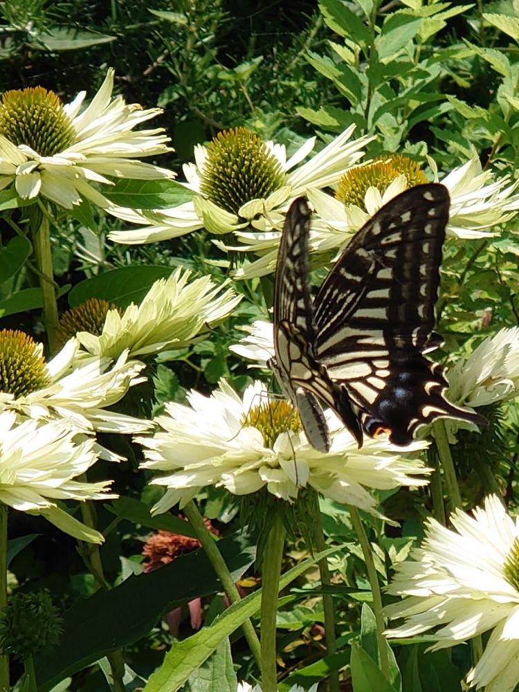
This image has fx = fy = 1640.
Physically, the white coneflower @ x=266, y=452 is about seventy-nine millimetres in length.
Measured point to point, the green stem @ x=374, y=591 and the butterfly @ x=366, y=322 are seventy-seven millimetres apart.
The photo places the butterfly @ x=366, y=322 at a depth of four hundred seventy-five millimetres.
